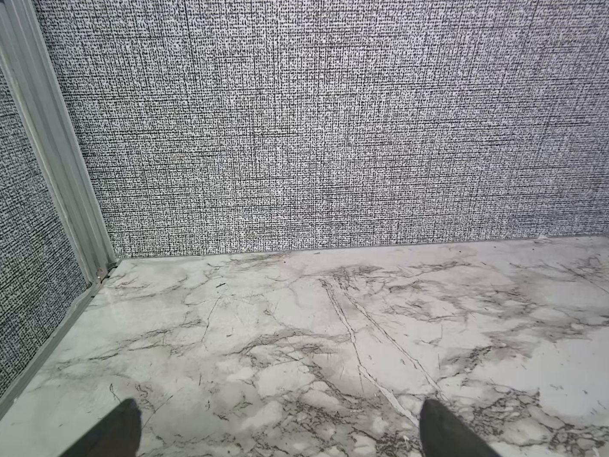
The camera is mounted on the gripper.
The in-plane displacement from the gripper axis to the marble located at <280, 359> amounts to 0.4 centimetres right and 15.4 centimetres down.
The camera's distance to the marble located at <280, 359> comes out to 31.3 centimetres.
